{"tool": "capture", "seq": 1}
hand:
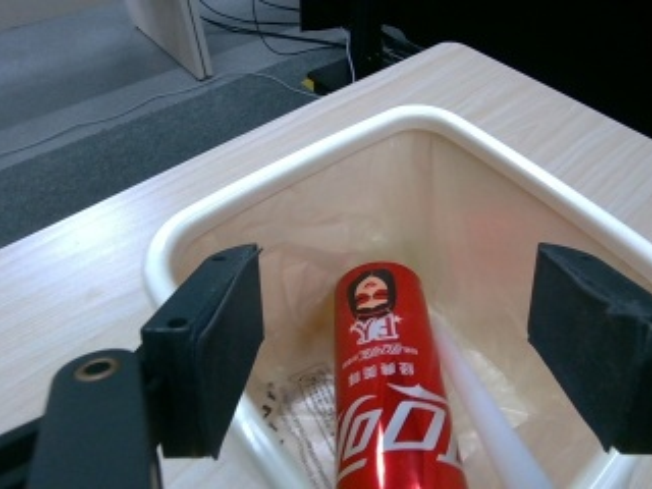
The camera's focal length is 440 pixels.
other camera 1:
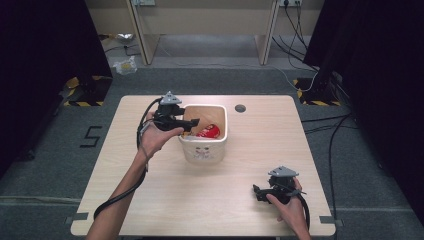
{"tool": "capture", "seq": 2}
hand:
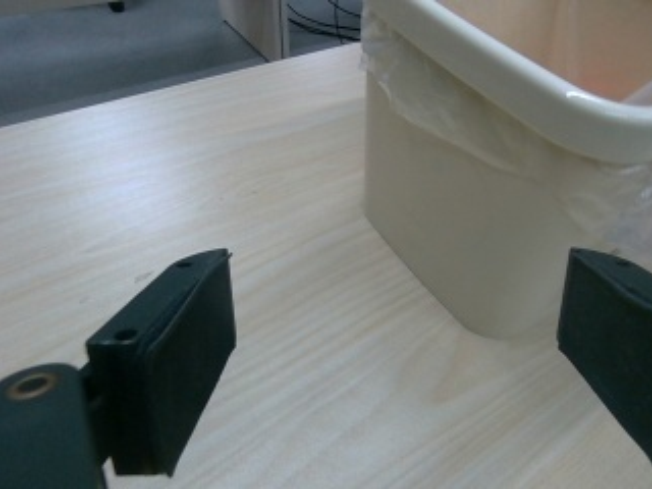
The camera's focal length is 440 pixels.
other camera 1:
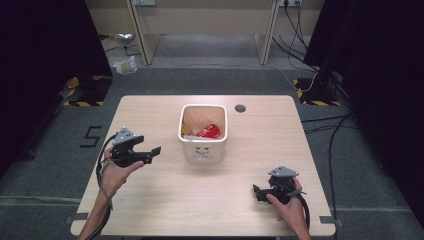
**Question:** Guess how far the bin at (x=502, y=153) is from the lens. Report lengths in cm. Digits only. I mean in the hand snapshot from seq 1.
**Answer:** 19.2

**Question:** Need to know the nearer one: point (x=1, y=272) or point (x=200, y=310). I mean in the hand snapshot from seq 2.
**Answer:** point (x=200, y=310)

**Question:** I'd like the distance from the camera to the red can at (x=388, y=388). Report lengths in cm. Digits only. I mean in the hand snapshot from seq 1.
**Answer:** 19.7

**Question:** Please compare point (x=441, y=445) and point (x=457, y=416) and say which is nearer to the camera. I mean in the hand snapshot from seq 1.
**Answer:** point (x=441, y=445)

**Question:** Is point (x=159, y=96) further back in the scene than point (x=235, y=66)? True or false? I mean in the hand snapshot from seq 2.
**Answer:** false

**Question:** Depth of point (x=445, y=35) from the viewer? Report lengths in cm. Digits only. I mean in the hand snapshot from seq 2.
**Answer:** 16.1

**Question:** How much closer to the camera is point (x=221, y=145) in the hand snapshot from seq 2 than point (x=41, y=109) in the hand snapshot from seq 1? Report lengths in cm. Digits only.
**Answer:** 120.6

